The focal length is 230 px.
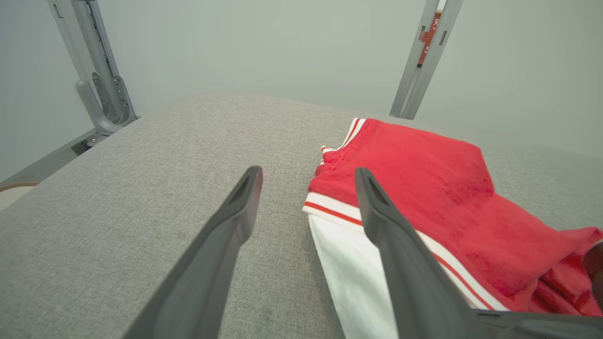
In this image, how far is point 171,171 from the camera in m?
0.256

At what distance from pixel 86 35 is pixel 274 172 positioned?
0.915m

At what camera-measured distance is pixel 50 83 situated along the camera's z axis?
637 mm

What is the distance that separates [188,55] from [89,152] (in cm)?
57.2

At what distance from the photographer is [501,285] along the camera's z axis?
0.502 feet

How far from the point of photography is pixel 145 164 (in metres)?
0.262

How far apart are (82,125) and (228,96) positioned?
0.679 metres

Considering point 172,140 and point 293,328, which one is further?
point 172,140

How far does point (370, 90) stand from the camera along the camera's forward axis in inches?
28.06

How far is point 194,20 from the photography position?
26.91 inches

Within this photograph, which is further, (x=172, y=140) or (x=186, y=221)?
(x=172, y=140)

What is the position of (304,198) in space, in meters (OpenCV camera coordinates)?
(0.004, 0.038, 0.233)

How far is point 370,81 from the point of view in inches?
27.47

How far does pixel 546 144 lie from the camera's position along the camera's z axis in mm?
689

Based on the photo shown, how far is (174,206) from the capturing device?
21.6cm

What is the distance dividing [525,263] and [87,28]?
113.6 cm

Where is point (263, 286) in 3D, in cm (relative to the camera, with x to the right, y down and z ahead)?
(-2.8, 9.3, 17.0)

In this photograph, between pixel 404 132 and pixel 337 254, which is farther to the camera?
pixel 404 132

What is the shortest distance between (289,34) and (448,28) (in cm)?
42.3

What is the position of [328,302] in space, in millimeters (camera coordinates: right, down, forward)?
(20, 103, 164)

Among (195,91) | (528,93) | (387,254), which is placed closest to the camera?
(387,254)

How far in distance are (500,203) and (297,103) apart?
34.0cm

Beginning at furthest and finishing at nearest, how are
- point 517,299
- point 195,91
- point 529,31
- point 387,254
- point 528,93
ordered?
point 195,91 → point 528,93 → point 529,31 → point 517,299 → point 387,254
